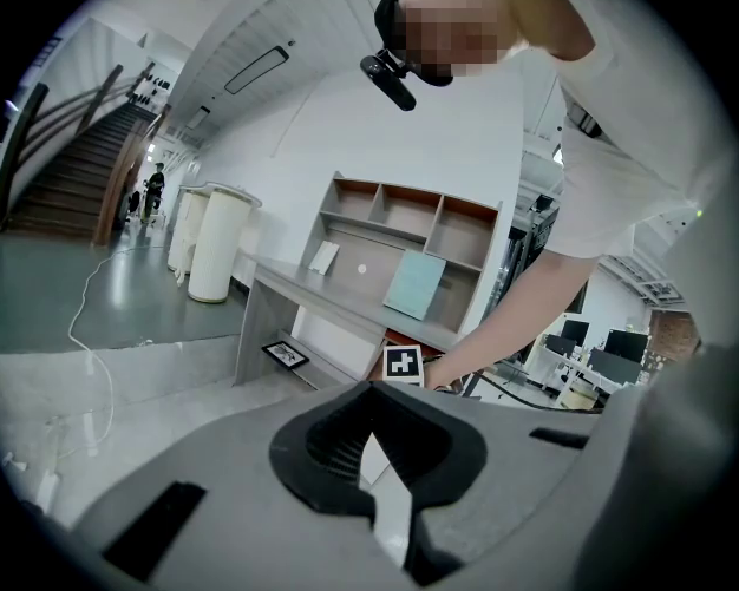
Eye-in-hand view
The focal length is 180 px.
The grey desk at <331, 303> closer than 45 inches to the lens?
yes

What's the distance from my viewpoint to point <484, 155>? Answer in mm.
Maybe 728 millimeters.

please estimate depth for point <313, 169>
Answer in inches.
The camera is 43.8 inches from point <313, 169>.

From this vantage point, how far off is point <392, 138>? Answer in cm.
The depth is 90.7 centimeters.

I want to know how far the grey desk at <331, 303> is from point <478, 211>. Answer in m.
Looks like 0.756 meters.

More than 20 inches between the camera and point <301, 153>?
yes

